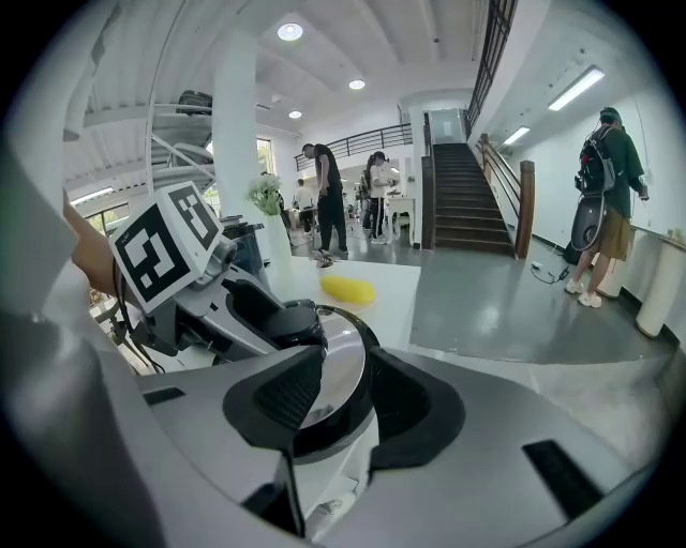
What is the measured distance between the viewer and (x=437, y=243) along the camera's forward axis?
2210 millimetres

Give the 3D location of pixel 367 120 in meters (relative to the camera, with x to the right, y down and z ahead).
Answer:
(0.888, -5.942, 5.140)

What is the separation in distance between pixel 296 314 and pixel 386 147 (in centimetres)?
712.4

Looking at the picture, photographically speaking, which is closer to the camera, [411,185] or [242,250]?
[242,250]

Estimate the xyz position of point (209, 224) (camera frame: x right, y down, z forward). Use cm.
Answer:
(-12.4, -4.0, 12.1)

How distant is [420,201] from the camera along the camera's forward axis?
6.683 feet

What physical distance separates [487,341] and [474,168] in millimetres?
4288

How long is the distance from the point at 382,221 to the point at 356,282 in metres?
2.711

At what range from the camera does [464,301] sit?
3.515 ft

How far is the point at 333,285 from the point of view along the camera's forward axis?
1.238 feet

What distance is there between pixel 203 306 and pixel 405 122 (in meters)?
7.697

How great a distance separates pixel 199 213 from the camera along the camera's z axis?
0.355 feet

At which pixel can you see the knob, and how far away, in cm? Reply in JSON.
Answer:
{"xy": [292, 320], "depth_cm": 18.1}

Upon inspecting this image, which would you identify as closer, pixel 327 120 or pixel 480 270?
pixel 480 270

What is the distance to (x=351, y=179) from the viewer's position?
638.4 cm

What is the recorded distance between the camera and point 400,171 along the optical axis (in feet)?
17.550

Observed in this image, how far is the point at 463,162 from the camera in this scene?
10.605 feet

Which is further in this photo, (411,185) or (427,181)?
(411,185)
